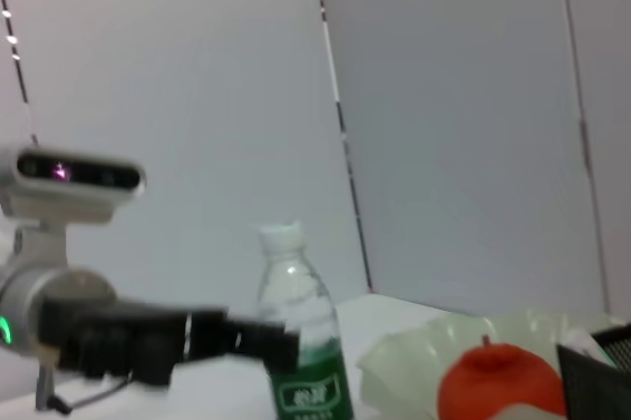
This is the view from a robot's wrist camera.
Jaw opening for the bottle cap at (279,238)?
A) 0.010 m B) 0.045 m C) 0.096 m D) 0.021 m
D
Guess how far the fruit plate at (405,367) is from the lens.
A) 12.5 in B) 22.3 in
B
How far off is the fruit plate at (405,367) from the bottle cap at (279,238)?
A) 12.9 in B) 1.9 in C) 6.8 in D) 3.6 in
C
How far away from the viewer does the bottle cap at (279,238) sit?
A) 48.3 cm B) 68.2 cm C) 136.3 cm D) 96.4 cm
A
